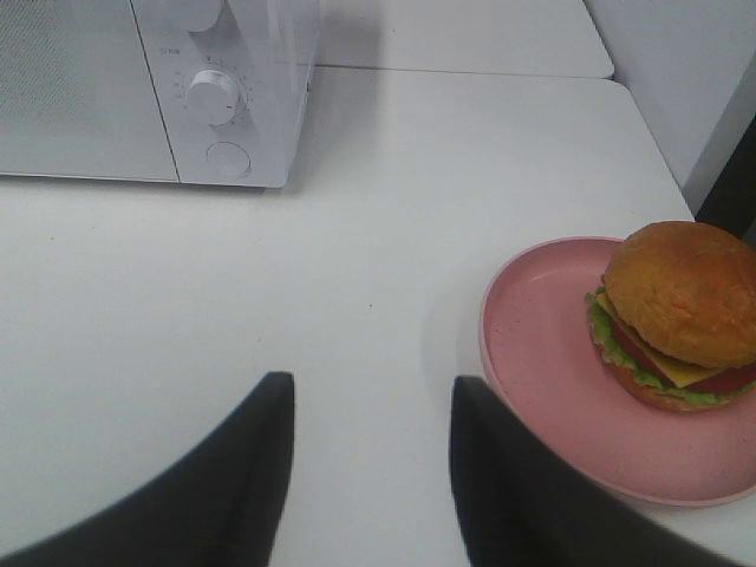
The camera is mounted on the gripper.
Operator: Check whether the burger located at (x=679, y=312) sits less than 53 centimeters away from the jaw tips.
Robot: yes
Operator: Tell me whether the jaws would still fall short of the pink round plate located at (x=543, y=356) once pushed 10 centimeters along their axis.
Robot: yes
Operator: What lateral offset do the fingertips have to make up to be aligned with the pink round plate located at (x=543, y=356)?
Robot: Should be 12.0 centimeters to the right.
